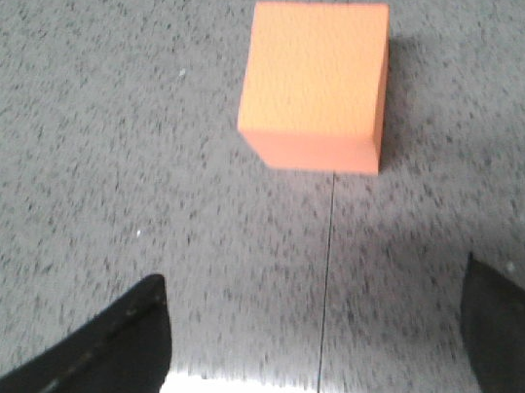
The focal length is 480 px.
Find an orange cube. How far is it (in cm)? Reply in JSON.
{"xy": [311, 115], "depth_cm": 20.3}
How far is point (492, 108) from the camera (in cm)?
25.5
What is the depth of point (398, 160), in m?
0.255
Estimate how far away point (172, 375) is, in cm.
24.1
